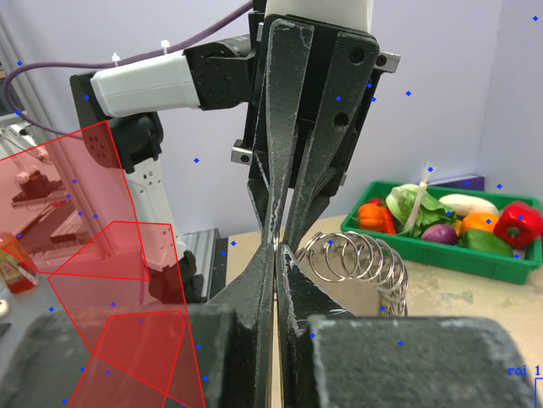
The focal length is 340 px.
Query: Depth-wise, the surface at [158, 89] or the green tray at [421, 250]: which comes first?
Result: The surface at [158, 89]
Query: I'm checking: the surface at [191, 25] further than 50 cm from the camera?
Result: Yes
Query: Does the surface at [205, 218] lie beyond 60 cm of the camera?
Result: Yes
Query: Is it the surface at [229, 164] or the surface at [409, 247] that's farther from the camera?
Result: The surface at [229, 164]
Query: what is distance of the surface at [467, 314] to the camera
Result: 57.2 cm
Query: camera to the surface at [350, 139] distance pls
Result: 19.9 cm
